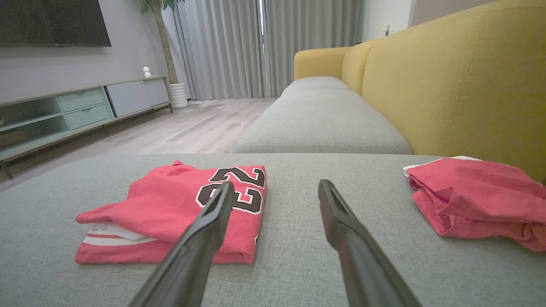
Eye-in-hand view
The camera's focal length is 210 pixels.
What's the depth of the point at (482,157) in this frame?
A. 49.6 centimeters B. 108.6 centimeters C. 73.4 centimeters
A
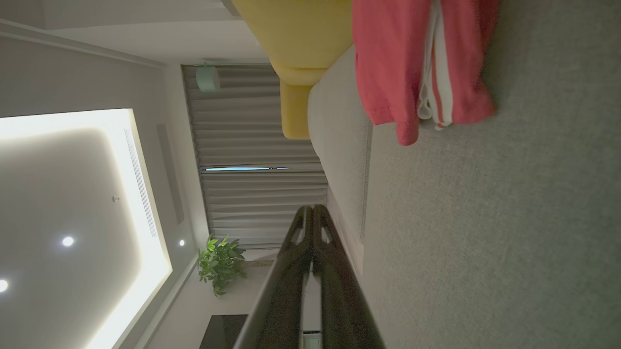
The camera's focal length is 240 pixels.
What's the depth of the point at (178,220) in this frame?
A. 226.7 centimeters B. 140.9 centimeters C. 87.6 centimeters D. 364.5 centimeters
D
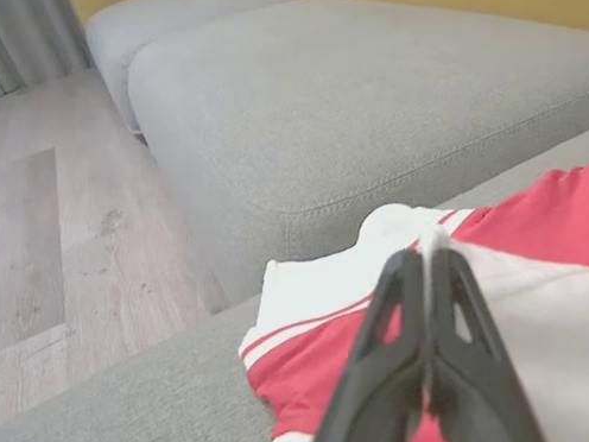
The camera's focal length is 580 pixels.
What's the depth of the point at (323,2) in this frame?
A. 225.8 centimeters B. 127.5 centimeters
B
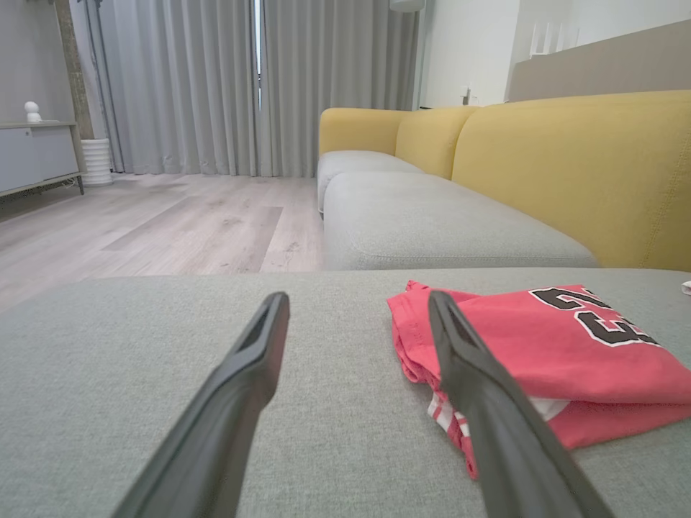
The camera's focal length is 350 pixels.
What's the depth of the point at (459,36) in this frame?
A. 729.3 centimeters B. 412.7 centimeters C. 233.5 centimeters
C
